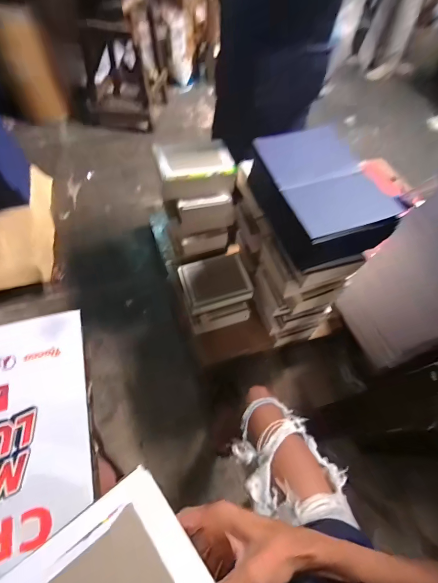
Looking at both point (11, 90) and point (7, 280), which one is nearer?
point (7, 280)

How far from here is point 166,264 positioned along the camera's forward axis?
4.139 feet

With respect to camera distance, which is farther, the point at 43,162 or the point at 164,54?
the point at 164,54

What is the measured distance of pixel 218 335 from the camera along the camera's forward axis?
3.853 feet

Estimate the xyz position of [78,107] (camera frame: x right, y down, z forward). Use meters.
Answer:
(-0.921, -1.207, 1.881)

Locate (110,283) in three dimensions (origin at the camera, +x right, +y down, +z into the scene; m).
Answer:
(-0.481, -0.037, 1.272)

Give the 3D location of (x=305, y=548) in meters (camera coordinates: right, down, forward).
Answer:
(0.083, 0.248, 0.276)

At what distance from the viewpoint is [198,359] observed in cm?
118.1

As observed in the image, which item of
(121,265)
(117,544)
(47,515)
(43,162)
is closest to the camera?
(47,515)

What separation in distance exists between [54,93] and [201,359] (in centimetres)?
202.8

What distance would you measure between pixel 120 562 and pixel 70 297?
1079 millimetres

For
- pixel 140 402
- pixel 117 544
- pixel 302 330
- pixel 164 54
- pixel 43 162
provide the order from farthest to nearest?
pixel 164 54
pixel 43 162
pixel 140 402
pixel 302 330
pixel 117 544

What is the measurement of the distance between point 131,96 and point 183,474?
2493mm

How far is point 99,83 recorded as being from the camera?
2.029 metres

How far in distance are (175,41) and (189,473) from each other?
103.47 inches

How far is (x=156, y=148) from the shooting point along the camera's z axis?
84.5 cm

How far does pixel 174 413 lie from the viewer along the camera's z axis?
3.710 feet

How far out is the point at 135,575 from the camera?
336 mm

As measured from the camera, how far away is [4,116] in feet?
6.056

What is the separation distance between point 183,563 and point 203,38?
286.9 cm

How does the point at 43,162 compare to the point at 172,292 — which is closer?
the point at 172,292

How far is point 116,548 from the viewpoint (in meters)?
0.341

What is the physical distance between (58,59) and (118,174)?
914mm
